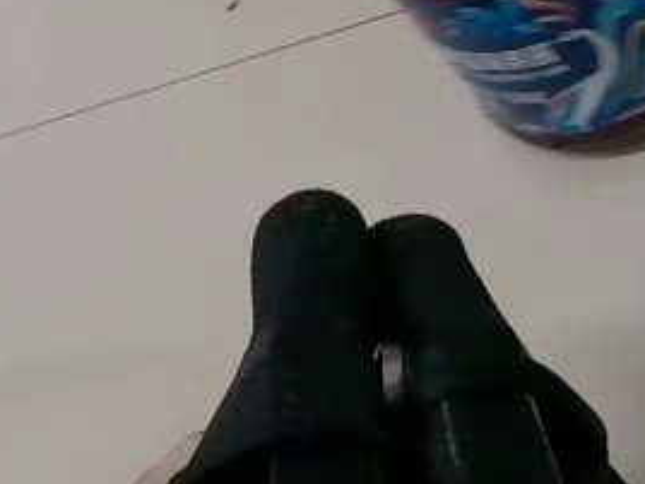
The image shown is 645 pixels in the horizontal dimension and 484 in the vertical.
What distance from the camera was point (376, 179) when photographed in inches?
8.74

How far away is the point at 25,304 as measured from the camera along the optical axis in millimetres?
281

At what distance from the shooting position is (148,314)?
24.6 cm

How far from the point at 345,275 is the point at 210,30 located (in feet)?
0.746

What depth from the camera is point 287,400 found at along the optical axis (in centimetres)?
6.5

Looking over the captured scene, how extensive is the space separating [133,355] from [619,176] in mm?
127

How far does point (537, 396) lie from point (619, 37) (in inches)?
4.08

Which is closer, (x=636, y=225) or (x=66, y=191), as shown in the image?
(x=636, y=225)

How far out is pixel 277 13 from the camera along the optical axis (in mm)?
277

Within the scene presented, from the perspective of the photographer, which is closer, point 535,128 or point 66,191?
point 535,128

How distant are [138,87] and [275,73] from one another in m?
0.061

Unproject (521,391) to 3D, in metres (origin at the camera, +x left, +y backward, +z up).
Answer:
(-0.015, -0.072, -0.011)

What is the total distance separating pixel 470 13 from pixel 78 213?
16.7cm

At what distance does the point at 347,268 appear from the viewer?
82 mm

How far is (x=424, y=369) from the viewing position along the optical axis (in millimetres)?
73

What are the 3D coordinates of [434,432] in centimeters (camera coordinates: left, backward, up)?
(-0.8, -6.8, -1.4)

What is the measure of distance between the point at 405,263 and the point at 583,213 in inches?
4.28

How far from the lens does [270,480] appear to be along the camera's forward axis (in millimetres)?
63

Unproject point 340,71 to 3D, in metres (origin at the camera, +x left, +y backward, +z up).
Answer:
(-0.004, -0.248, 0.045)

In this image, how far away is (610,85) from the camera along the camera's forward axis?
168 mm
